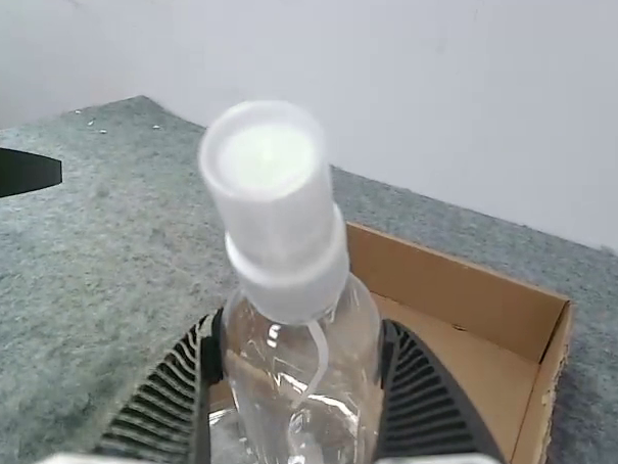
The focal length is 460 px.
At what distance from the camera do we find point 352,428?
0.406 feet

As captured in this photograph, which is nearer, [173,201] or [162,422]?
[162,422]

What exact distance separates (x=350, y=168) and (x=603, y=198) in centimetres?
25.7

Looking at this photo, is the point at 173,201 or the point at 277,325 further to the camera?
the point at 173,201

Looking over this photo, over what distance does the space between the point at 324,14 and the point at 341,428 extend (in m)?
0.46

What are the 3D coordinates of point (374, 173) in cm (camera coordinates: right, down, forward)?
(7.5, -6.7, 52.7)

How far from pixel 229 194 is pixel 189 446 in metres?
0.05

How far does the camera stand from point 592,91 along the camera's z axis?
14.59 inches

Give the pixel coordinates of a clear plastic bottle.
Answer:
(291, 346)

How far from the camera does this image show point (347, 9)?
46.9cm

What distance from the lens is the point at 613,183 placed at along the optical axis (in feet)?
1.27

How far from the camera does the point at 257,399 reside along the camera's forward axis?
0.12m

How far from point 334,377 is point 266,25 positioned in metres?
0.50

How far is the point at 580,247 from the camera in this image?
416 millimetres

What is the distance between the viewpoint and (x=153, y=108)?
2.276 feet

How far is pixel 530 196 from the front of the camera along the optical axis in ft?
1.42

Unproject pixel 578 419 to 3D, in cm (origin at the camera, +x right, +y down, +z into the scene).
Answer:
(15.4, 10.7, 26.0)
